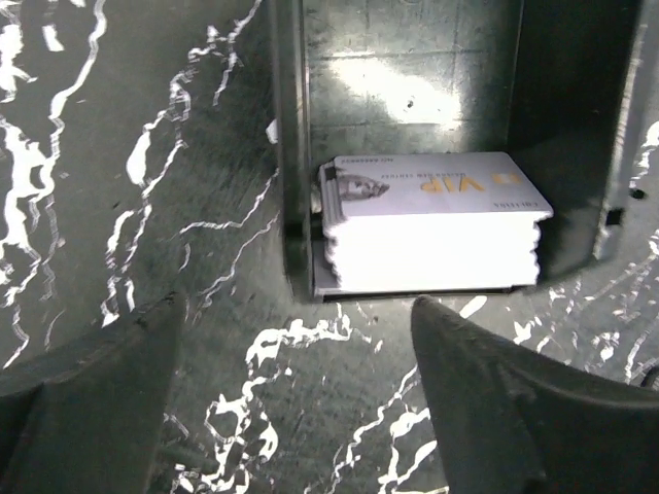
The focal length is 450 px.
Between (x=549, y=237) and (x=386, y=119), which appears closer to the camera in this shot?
(x=549, y=237)

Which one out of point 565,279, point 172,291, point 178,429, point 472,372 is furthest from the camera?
point 178,429

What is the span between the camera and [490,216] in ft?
0.597

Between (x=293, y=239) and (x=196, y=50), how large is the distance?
0.109 meters

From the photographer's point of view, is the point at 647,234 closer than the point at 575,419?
No

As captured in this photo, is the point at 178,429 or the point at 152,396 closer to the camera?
the point at 152,396

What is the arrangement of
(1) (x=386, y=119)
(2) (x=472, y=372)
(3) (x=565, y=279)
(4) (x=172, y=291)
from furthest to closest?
(4) (x=172, y=291), (1) (x=386, y=119), (3) (x=565, y=279), (2) (x=472, y=372)

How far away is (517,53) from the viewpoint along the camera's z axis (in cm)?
21.2

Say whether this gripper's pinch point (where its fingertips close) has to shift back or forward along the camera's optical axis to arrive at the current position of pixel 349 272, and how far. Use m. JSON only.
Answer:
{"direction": "forward", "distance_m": 0.039}

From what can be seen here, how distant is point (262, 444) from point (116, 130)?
0.212m

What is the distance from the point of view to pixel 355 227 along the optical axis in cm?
18.0

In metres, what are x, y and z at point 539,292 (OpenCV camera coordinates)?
(0.119, 0.026, 0.260)

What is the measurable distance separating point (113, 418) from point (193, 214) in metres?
0.149

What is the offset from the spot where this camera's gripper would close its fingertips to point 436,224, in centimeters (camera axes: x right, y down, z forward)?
(5.4, -2.8, 3.3)

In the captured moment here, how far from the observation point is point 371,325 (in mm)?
262

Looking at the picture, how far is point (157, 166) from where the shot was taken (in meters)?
0.220

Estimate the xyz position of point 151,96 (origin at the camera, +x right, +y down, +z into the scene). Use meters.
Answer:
(-0.085, -0.072, 0.208)

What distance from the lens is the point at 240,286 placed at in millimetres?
248

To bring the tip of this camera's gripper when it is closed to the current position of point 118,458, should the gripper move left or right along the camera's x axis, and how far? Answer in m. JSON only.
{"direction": "left", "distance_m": 0.036}

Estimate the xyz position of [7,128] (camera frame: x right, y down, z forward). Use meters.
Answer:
(-0.158, -0.059, 0.208)

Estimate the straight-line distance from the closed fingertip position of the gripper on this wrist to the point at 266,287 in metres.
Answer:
0.103

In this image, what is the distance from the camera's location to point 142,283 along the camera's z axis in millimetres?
243

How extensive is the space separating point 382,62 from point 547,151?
8.3cm

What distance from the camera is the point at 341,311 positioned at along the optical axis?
0.257 meters

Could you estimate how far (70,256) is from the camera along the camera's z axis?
0.235 metres

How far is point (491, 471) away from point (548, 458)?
0.079ft

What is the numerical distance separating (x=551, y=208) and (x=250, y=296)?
15.6cm
